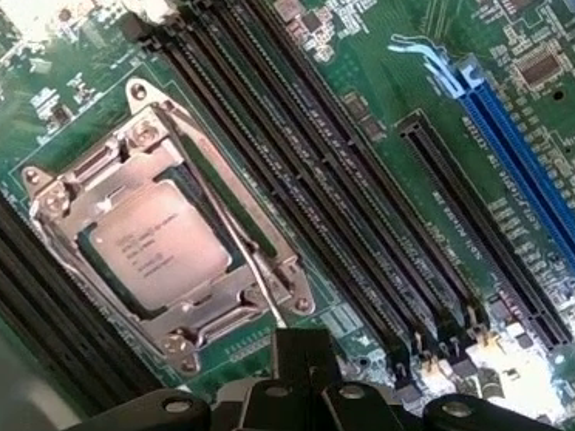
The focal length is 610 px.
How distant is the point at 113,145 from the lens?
0.206 meters

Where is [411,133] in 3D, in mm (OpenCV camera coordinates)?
(37, -25, 185)

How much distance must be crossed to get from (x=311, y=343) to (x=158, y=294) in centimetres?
9.7

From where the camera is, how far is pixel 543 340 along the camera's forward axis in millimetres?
204

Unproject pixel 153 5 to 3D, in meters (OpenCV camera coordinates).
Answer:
(-0.039, -0.061, 0.172)

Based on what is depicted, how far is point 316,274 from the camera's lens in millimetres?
219

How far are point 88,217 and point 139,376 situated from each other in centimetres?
7.2

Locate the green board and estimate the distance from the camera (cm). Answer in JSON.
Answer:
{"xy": [381, 53], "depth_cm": 18.7}

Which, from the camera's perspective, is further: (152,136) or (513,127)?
(152,136)

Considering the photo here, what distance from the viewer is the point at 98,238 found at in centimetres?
21.9

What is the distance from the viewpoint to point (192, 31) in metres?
0.188

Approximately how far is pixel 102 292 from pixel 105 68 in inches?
3.42

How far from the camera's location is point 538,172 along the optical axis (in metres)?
0.182

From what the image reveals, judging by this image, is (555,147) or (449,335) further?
(449,335)

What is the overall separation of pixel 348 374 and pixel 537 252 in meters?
0.080

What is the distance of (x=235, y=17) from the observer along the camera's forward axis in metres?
0.186

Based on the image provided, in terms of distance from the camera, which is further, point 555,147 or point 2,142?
point 2,142

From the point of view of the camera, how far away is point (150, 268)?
0.721 ft
